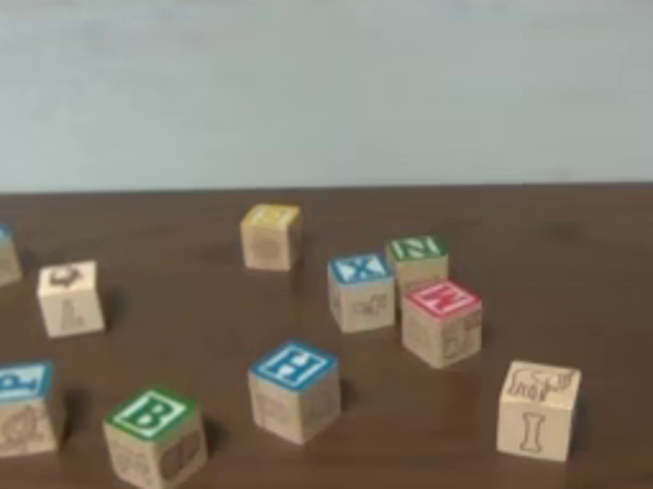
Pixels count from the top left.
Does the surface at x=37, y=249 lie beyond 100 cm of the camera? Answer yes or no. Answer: no
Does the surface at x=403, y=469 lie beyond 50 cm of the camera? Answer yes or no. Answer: no
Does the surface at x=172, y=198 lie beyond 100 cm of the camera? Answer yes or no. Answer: no
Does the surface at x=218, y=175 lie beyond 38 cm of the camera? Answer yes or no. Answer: yes
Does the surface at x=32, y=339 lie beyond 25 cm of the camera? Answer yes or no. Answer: yes
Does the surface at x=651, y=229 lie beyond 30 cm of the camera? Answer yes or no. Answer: yes
